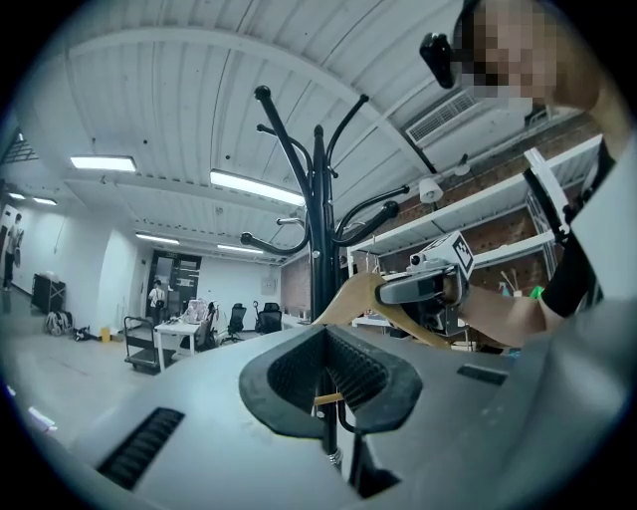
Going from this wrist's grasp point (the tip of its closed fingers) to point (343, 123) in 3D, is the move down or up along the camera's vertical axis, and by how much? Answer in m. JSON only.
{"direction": "up", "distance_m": 0.358}

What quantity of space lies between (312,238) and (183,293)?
5.916 m

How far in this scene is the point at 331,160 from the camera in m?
1.710

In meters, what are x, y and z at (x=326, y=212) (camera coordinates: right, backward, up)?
(0.009, -0.244, 0.069)

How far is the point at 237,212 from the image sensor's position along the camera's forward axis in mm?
2699

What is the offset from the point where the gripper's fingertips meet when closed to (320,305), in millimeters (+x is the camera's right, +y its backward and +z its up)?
(-9, -101, -21)

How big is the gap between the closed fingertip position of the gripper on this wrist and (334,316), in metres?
0.053

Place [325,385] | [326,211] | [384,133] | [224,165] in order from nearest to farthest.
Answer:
[325,385] < [326,211] < [384,133] < [224,165]

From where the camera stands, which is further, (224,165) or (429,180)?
(224,165)

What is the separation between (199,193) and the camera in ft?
5.950

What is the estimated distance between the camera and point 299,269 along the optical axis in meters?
4.428

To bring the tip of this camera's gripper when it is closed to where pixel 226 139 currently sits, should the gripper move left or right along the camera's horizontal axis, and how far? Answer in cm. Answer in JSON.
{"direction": "left", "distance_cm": 106.9}

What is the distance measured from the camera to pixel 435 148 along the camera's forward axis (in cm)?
111.6

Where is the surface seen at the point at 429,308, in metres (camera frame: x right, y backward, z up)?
(0.162, -0.190, -0.082)

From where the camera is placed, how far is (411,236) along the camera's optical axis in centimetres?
146.3

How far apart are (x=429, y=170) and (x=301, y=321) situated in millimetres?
3515

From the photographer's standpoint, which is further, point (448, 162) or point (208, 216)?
point (208, 216)

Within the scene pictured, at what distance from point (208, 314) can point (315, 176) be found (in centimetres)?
283.5

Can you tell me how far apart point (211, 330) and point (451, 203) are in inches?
156.31

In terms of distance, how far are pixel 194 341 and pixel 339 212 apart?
336.7 cm

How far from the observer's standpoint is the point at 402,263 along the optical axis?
6.109ft

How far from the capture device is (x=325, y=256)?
226 mm

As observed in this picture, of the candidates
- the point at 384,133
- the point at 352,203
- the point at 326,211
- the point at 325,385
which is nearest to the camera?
the point at 325,385

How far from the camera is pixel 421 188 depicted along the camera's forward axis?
1.175 m

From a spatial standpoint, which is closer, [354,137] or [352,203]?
[354,137]

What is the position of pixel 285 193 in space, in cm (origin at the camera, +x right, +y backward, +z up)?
(-44.0, -172.5, 73.4)

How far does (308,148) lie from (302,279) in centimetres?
330.1
